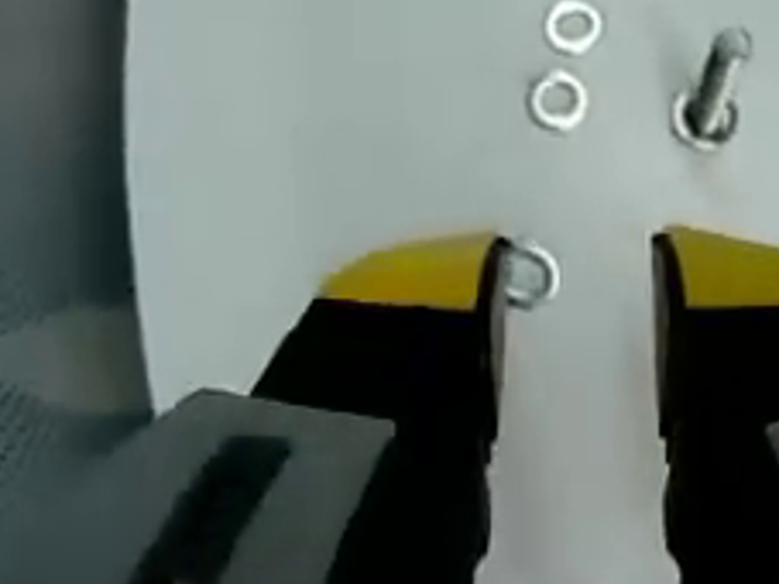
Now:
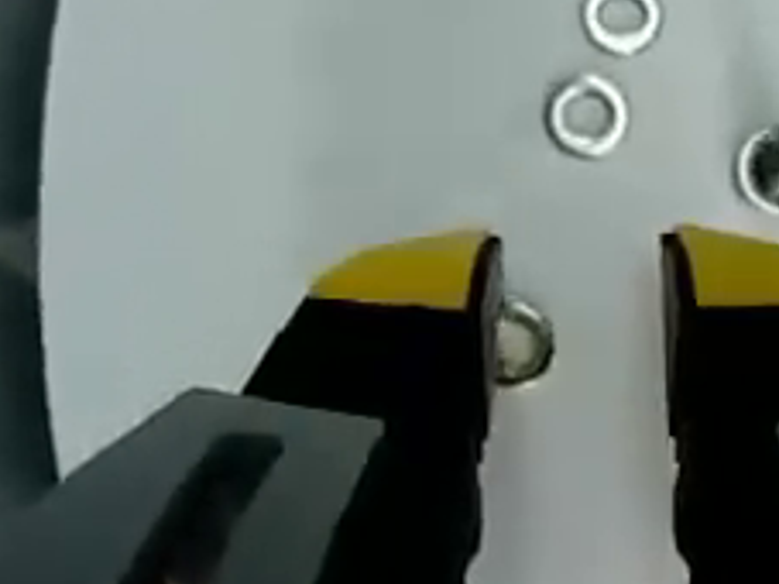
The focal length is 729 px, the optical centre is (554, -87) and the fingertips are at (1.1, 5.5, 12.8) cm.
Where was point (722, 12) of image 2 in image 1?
[651, 18]
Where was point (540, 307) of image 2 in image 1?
[542, 244]
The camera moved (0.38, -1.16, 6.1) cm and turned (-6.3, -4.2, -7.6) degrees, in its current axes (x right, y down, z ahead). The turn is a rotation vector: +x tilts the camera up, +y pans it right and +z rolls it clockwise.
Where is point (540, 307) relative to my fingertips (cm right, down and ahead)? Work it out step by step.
Same point in image 1: (542, 244)
Lens distortion: too large to triangulate
Depth by eye ~ 14.1 cm
Right of the camera ~ -0.3 cm
Down from the camera ~ 8.5 cm
Offset = (right, down, depth) - fingertips = (-0.3, 8.5, 14.1) - (1.1, 5.5, 12.8) = (-1.4, 3.0, 1.3) cm
Between the fingers? no
